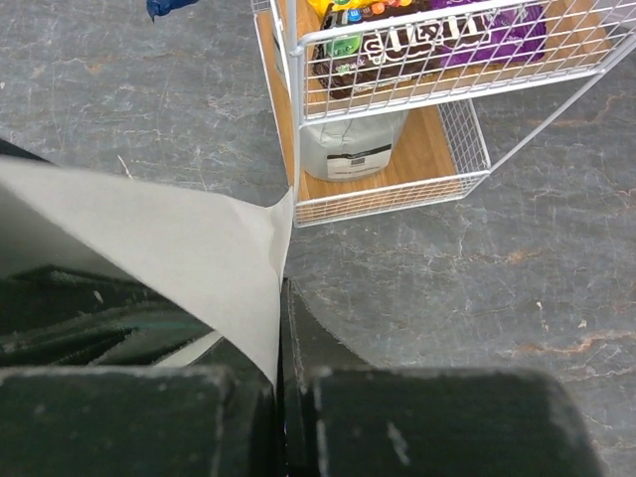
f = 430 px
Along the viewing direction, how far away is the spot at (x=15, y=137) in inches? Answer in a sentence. Measured from the camera, the spot at (x=15, y=137) is 20.5 inches away.
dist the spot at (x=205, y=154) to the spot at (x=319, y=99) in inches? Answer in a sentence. Going straight from the spot at (x=205, y=154) to the spot at (x=319, y=99) covers 11.9 inches.
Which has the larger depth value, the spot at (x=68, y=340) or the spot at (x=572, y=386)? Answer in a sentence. Of the spot at (x=68, y=340) and the spot at (x=572, y=386), the one with the larger depth is the spot at (x=572, y=386).
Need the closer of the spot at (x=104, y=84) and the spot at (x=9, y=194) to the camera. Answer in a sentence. Of the spot at (x=9, y=194) and the spot at (x=104, y=84), the one nearer the lens is the spot at (x=9, y=194).
